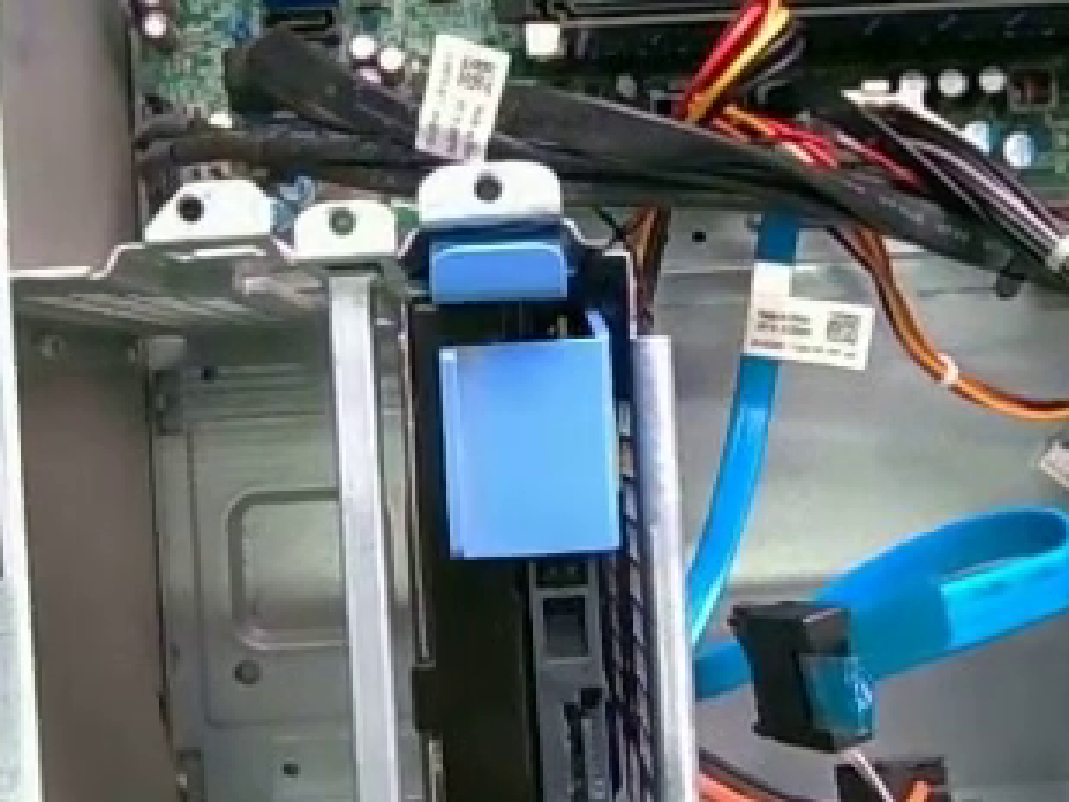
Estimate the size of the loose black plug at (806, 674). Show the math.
Real span: about 2.3 cm
Endpoints: (790, 602), (823, 751)
Span in the image = sqrt((823 - 790)^2 + (751 - 602)^2) = 153 px
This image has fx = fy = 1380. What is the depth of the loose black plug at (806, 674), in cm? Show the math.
Distance = focal length * real span / span in the image = 1380 * 2.3 / 153 = 20.7 cm
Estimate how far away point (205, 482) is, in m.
0.32
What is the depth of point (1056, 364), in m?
0.32
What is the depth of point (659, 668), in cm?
17.7
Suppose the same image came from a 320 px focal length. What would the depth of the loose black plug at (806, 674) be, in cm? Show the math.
Distance = focal length * real span / span in the image = 320 * 2.3 / 153 = 4.8 cm
